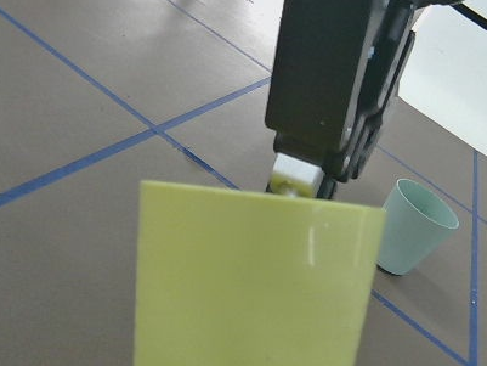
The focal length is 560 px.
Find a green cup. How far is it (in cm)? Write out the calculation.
Location: (418, 220)
Edges: (384, 205), (430, 252)
Apparent size = √((430 − 384)² + (252 − 205)²) = 66 px
Physical size ≈ 6.8 cm
Distance from the camera = focal length × physical size / apparent size = 560 × 6.8 / 66 = 57.7 cm
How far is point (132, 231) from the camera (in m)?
0.461
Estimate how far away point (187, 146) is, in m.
0.620
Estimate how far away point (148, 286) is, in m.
0.150
